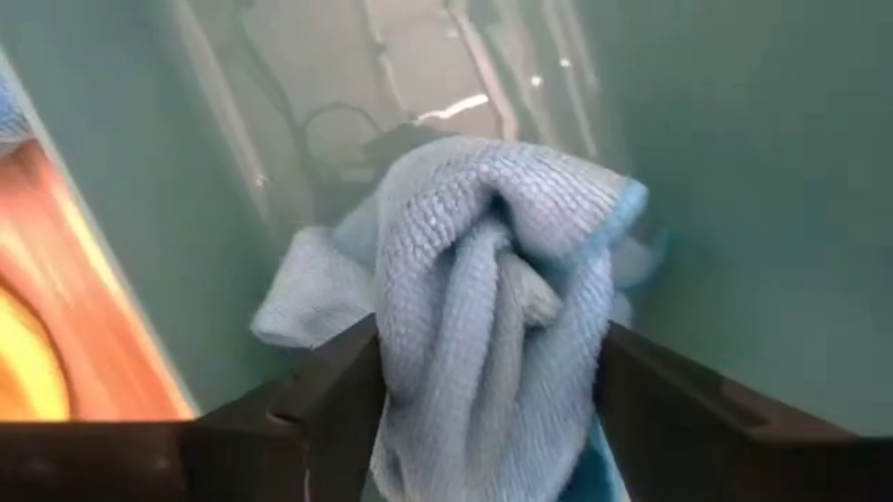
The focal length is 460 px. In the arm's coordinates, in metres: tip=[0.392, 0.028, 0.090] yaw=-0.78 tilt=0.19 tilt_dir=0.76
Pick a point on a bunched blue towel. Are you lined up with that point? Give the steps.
Bunched blue towel: pixel (489, 307)
Going straight down, the gripper lands at: (492, 330)
Gap right in the picture ≈ -0.003 m
Gap up in the picture ≈ 0.012 m
Picture right, in the arm's axes = (cos(yaw), sin(yaw)) = (cos(-0.78), sin(-0.78)) = (0.711, -0.703)
Picture up, in the arm's axes = (-sin(yaw), cos(yaw)) = (0.703, 0.711)
Move = gap right × picture right + gap up × picture up = -0.003 × (0.711, -0.703) + 0.012 × (0.703, 0.711) = (0.006, 0.011) m
New position = tip + move = (0.392, 0.028) + (0.006, 0.011) = (0.398, 0.039) m
Distance to move = √(0.006² + 0.011²) = 0.013 m
Lined up (within 0.02 m)? 0.013 < 0.02, so yes
